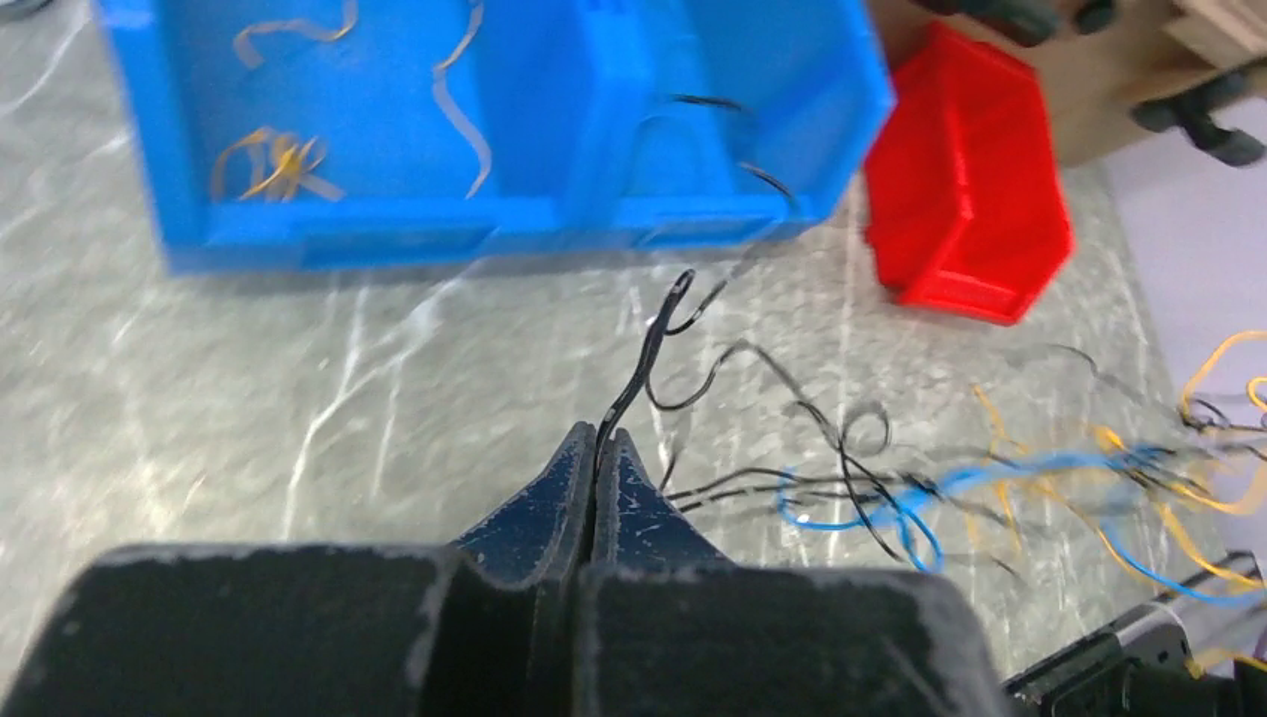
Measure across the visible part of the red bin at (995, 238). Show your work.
Physical size ≈ 13.1 cm
Opposite edges: (867, 176), (1057, 172)
Size in pixels = sqrt((1057 - 867)^2 + (176 - 172)^2) = 190 px
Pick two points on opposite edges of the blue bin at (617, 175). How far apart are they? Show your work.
Physical size ≈ 29.7 cm
Opposite edges: (139, 136), (873, 136)
Size in pixels = 873 - 139 = 734 px
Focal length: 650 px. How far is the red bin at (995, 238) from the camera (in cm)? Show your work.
Distance = focal length * physical size / size in pixels = 650 * 13.1 / 190 = 44.8 cm
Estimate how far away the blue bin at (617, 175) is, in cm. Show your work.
Distance = focal length * physical size / size in pixels = 650 * 29.7 / 734 = 26.3 cm
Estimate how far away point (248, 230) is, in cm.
21.4
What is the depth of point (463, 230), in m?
0.256
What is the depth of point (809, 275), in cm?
41.8
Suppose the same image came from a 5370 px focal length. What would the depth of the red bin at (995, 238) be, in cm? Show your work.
Distance = focal length * physical size / size in pixels = 5370 * 13.1 / 190 = 370.2 cm
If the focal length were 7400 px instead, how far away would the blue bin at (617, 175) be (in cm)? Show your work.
Distance = focal length * physical size / size in pixels = 7400 * 29.7 / 734 = 299.4 cm
